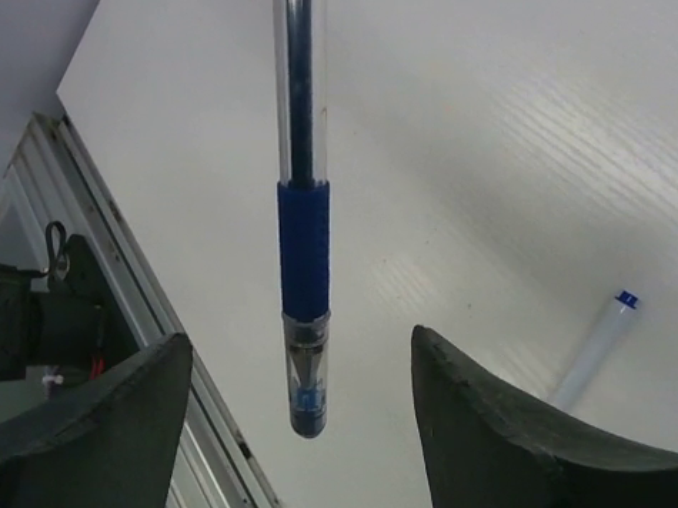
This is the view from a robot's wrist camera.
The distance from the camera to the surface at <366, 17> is 36.0 centimetres.
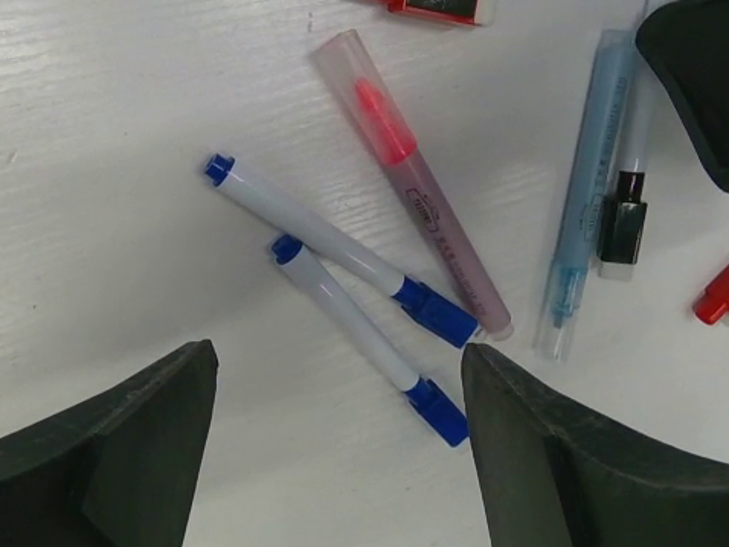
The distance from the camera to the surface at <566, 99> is 20.3 centimetres.
